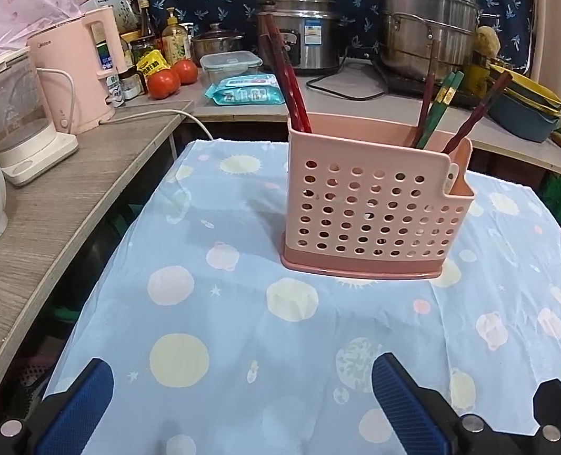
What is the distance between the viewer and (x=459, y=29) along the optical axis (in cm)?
61.3

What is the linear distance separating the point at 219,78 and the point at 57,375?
73.0 cm

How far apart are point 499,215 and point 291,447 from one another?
17.83 inches

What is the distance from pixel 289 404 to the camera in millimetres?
228

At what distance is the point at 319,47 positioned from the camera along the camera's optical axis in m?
0.794

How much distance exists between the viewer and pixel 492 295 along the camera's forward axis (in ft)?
1.022

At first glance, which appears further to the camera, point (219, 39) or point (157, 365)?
point (219, 39)

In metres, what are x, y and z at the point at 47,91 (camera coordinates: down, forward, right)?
(-0.281, 0.463, -0.432)

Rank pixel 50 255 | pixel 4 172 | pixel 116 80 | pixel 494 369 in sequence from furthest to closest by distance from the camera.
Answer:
1. pixel 116 80
2. pixel 4 172
3. pixel 50 255
4. pixel 494 369

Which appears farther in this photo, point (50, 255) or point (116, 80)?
point (116, 80)

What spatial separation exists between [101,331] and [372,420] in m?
0.259

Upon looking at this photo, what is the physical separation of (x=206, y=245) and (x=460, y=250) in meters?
0.311

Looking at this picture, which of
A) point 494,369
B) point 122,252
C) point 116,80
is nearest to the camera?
point 494,369

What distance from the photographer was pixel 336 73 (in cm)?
89.1

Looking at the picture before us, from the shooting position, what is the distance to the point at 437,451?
0.201 feet

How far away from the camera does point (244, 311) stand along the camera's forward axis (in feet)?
0.956

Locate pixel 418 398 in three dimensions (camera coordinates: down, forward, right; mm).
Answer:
(49, 81, 43)

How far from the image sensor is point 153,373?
0.239 meters

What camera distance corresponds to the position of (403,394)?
0.087m

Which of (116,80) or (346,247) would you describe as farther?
(116,80)

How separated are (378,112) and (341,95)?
0.356 feet

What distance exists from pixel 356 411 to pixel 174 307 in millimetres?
191

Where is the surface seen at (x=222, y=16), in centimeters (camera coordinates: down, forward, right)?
(-79.3, 100.2, -18.2)
